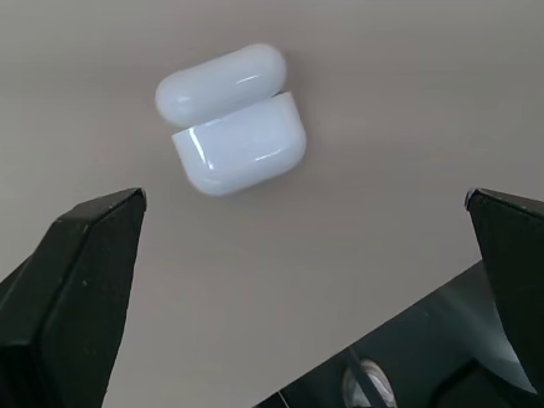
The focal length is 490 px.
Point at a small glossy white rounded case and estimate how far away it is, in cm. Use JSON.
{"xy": [244, 140], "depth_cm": 17.8}
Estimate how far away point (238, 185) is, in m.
0.183
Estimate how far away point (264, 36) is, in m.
0.196
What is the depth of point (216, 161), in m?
0.177
